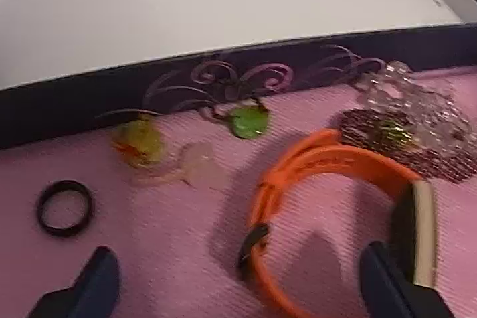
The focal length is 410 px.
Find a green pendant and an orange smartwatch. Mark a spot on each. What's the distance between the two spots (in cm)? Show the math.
Green pendant: at (247, 122), depth ≈ 15.9 cm
Orange smartwatch: at (318, 155), depth ≈ 14.4 cm
Difference in the image plane ≈ 2.8 cm
Depth difference = 15.9 − 14.4 = 1.5 cm
Total distance = √(difference in the image plane² + depth difference²) = √(2.8² + 1.5²) = 3.2 cm
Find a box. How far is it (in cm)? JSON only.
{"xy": [87, 16], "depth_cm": 20.1}
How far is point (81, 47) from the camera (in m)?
0.186
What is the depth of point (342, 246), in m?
0.136
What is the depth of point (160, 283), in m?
0.124
